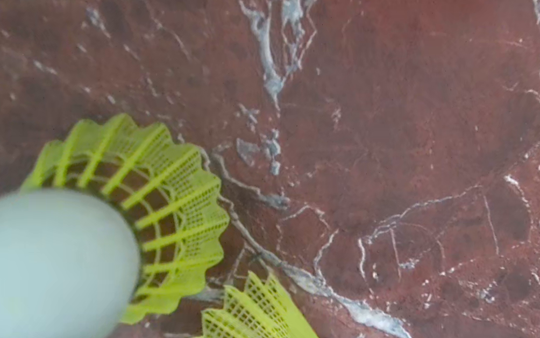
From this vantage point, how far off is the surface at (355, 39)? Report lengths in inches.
5.5 in
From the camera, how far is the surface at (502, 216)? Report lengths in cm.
15.0 cm
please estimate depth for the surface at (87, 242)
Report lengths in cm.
5.5 cm
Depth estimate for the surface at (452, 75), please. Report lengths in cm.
14.7 cm
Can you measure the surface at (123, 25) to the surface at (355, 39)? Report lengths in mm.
80 mm
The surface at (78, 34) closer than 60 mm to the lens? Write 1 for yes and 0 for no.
0
